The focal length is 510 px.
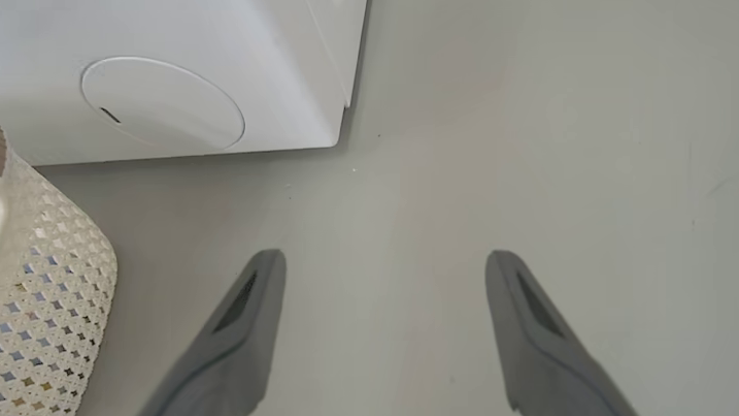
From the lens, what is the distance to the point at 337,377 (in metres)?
0.30

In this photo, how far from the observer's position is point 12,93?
32.8 cm

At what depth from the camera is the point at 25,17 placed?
26.1cm

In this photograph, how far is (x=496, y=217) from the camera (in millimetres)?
324

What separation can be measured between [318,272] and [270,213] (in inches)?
2.51

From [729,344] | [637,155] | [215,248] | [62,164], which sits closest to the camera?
[729,344]

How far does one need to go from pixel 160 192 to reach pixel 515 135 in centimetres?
27.9

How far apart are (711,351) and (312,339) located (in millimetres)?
219

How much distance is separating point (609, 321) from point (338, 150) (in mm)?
212

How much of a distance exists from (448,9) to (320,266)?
0.24 m

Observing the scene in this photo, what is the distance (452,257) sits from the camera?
31.9 cm

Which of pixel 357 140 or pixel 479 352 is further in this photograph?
pixel 357 140

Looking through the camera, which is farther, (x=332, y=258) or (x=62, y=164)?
(x=62, y=164)

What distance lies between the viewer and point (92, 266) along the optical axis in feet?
1.11

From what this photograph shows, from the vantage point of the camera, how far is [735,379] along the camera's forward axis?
10.00 inches

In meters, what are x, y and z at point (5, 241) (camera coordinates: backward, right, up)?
(-0.271, -0.198, -0.018)

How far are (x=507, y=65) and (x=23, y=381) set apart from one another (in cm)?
37.4

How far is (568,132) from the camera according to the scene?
0.34 m

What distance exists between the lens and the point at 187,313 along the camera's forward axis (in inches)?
13.79

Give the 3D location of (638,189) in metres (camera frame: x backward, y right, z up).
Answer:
(-0.309, 0.165, 0.012)

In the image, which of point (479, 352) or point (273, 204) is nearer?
point (479, 352)

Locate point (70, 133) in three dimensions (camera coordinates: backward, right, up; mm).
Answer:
(-370, -223, 56)

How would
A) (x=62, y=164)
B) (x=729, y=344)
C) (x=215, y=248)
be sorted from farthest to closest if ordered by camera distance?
(x=62, y=164) > (x=215, y=248) > (x=729, y=344)
